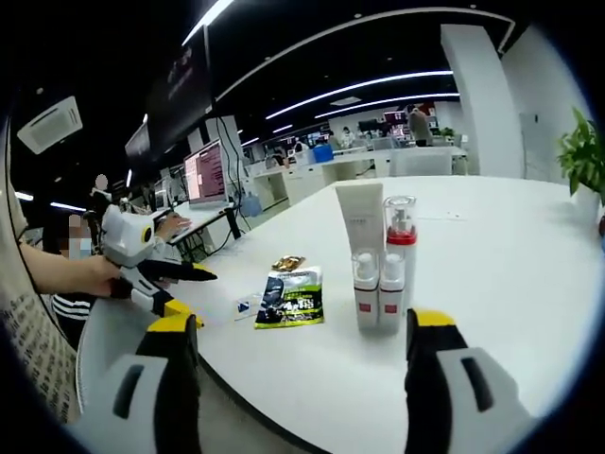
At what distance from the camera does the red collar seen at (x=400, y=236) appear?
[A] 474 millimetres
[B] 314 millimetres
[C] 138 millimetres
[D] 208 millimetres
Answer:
[D] 208 millimetres
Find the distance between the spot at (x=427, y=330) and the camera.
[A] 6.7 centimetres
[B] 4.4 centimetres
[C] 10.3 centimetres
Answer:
[A] 6.7 centimetres
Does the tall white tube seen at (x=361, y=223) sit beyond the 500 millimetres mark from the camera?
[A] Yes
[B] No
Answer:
[B] No
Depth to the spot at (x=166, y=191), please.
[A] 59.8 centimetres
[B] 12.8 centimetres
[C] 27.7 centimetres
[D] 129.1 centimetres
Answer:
[D] 129.1 centimetres
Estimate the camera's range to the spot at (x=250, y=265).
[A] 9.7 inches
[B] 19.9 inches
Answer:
[B] 19.9 inches
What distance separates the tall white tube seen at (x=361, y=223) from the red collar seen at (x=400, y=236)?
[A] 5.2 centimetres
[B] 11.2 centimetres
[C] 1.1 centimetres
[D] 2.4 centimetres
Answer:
[A] 5.2 centimetres
